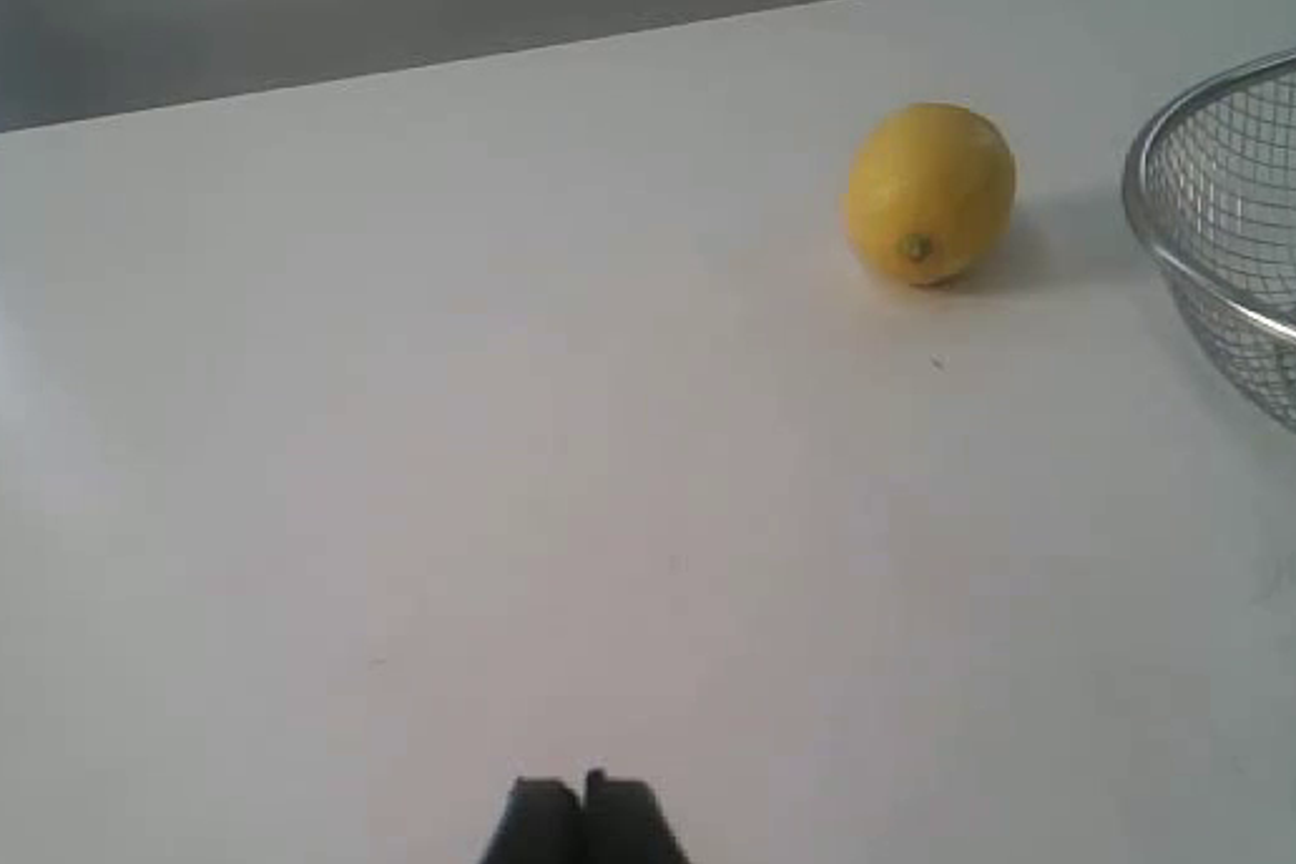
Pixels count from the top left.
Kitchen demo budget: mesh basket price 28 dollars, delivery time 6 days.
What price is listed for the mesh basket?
28 dollars
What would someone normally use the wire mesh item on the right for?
It is normally used for straining, rinsing or holding food.
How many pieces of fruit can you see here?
There is one piece of fruit.
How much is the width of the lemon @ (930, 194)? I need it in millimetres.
54
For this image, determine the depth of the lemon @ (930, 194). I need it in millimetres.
401
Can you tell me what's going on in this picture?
A yellow lemon sits on a pale surface near a metal mesh basket, with the dark tips of a gripper showing at the bottom edge.
